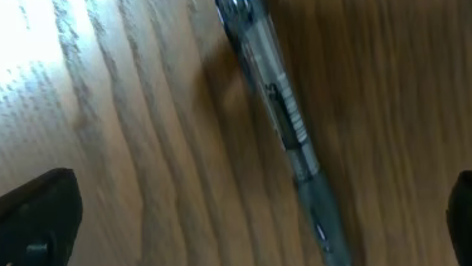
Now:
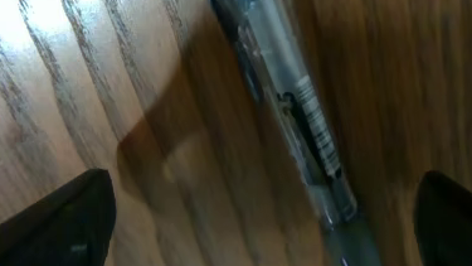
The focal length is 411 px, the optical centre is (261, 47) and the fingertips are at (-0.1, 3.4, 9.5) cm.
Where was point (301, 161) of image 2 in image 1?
[280, 133]
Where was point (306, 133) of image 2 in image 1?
[284, 111]
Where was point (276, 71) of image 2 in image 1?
[264, 69]
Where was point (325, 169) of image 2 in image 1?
[297, 138]
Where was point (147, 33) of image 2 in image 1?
[180, 49]
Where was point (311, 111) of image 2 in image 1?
[287, 96]
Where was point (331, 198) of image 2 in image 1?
[301, 158]
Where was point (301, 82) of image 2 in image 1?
[280, 77]
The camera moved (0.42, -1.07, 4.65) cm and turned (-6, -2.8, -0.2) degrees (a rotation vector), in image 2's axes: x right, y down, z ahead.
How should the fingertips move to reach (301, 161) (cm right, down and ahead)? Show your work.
Match in image 1: (280, 133)
Lens distortion: small
With the camera's turn undone = (280, 133) rotated by (6, 2.8, 0.2) degrees = (300, 89)
Parallax in y = 89 − 161 = -72 px
Pixels from centre = 89 − 47 = 42 px
Depth = (focal length × move down − pixels from centre × move ahead) / parallax = (411 × (-1.07) − 42 × 4.65) / (-72) = (-439.77 − 195.3) / (-72) = -635.07 / (-72) = 8.8 cm
Right of the camera = (x − centre x) × depth / focal length = (301 − 261) × 8.8 / 411 = 0.9 cm
Down from the camera = (y − centre y) × depth / focal length = (161 − 47) × 8.8 / 411 = 2.4 cm
Offset = (right, down, depth) − fingertips = (0.9, 2.4, 8.8) − (-0.1, 3.4, 9.5) = (1.0, -1.0, -0.7) cm
Between the fingers? maybe
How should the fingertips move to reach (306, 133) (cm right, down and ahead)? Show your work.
Match in image 1: (284, 111)
Lens distortion: small
With the camera's turn undone = (284, 111) rotated by (6, 2.8, 0.2) degrees = (304, 68)
Parallax in y = 68 − 133 = -65 px
Pixels from centre = 68 − 47 = 21 px
Depth = (focal length × move down − pixels from centre × move ahead) / parallax = (411 × (-1.07) − 21 × 4.65) / (-65) = (-439.77 − 97.65) / (-65) = -537.42 / (-65) = 8.3 cm
Right of the camera = (x − centre x) × depth / focal length = (306 − 261) × 8.3 / 411 = 0.9 cm
Down from the camera = (y − centre y) × depth / focal length = (133 − 47) × 8.3 / 411 = 1.7 cm
Offset = (right, down, depth) − fingertips = (0.9, 1.7, 8.3) − (-0.1, 3.4, 9.5) = (1.0, -1.7, -1.2) cm
Between the fingers? no
